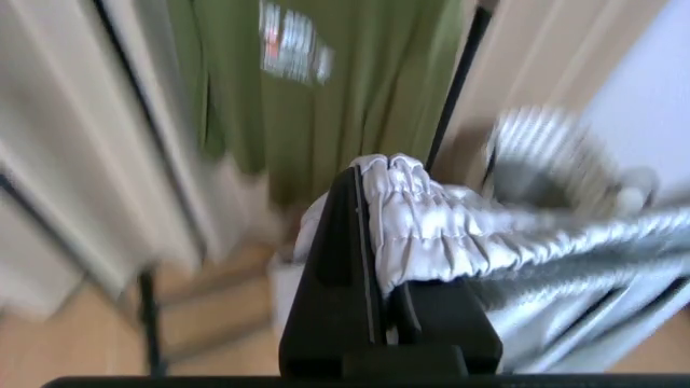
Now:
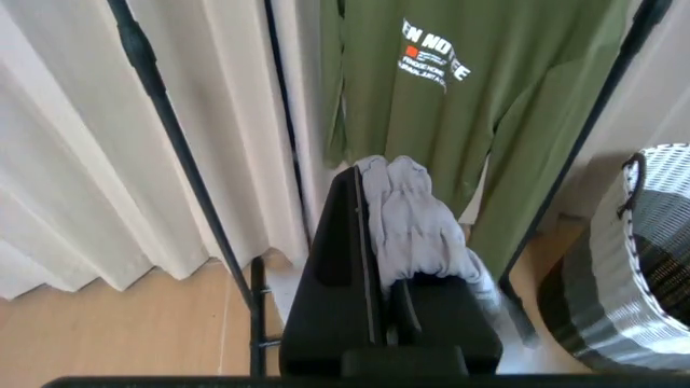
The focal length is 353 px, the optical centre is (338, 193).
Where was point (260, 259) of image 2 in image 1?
[147, 271]
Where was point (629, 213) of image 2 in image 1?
[491, 178]
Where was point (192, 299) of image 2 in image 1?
[67, 328]
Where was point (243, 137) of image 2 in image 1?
[95, 137]
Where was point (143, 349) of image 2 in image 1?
out of view
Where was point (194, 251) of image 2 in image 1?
[60, 274]
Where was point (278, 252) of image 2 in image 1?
[168, 257]
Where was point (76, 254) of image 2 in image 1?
out of view
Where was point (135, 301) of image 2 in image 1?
out of view
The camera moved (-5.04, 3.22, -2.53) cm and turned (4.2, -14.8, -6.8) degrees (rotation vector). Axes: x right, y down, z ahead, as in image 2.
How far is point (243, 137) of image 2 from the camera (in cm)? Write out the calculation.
Same point in image 1: (95, 137)
Lens distortion: small
With the camera's turn undone = (95, 137) rotated by (-4.2, 14.8, 6.8) degrees = (218, 149)
Shift in x = 218 − 243 = -25 px
Pixels from centre = 218 − 338 = -120 px
Depth = (focal length × move right − pixels from centre × move ahead) ÷ shift = (353 × (-5.04) − (-120) × (-2.53)) ÷ (-25) = (-1779.12 − 303.6) ÷ (-25) = -2082.72 ÷ (-25) = 83.3 cm
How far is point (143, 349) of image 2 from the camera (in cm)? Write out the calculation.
Same point in image 1: out of view, so can't triangulate
Depth by eye ≈ 100.6 cm
